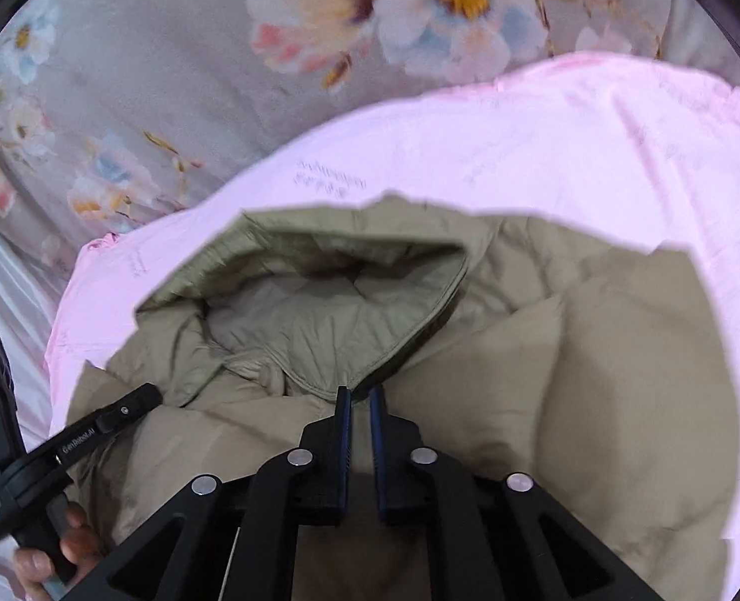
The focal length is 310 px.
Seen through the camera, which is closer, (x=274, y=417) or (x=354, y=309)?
(x=274, y=417)

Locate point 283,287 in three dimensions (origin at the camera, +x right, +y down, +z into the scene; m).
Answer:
(-0.057, -0.009, 0.200)

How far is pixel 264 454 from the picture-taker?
10.3cm

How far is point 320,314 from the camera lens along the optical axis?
169 millimetres

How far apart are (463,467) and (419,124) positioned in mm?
311

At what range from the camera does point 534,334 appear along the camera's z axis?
10.5 cm

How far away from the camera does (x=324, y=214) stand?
155mm

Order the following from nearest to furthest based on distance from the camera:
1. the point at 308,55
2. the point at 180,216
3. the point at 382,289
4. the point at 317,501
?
the point at 317,501 < the point at 382,289 < the point at 308,55 < the point at 180,216

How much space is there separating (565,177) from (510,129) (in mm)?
87

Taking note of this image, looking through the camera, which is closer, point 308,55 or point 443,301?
point 443,301

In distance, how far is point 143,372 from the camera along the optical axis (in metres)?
0.214

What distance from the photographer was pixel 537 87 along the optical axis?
269mm

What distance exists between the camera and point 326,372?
14.6 cm

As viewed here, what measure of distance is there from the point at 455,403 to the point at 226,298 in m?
0.189

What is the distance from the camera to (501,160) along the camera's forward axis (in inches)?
8.37

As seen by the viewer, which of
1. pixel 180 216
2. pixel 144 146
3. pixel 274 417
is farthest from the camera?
pixel 180 216

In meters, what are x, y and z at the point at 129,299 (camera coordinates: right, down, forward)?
(-0.343, -0.007, 0.346)

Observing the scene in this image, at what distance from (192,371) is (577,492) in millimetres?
228

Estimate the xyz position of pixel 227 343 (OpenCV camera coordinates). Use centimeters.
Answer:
(-10.1, 3.0, 20.2)

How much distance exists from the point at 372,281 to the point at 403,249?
2.9 centimetres

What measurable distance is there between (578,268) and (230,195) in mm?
415

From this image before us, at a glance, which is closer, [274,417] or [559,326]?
[559,326]

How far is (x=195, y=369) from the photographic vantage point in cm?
19.1
